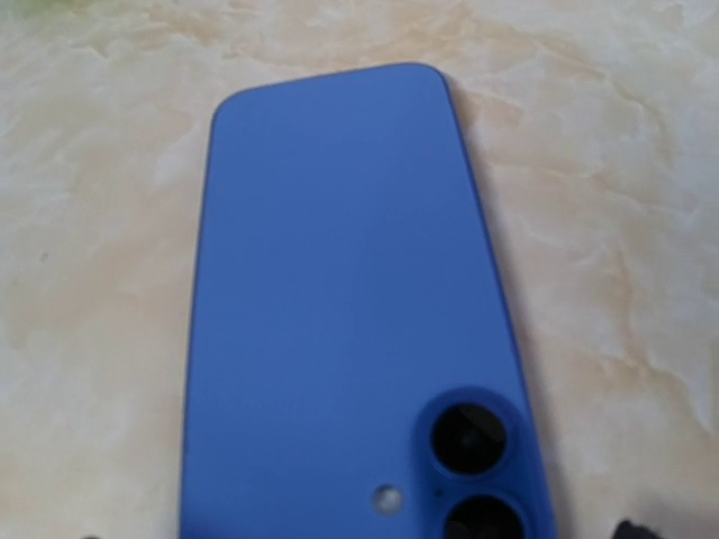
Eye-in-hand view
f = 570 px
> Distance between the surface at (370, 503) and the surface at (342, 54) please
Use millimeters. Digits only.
144
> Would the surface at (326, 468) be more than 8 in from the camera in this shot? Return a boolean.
False
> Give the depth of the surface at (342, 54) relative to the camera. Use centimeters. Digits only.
18.7
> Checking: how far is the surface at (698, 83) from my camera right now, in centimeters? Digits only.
15.8
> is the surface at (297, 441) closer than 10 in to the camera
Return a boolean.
True
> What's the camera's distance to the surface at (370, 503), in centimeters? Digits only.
10.1
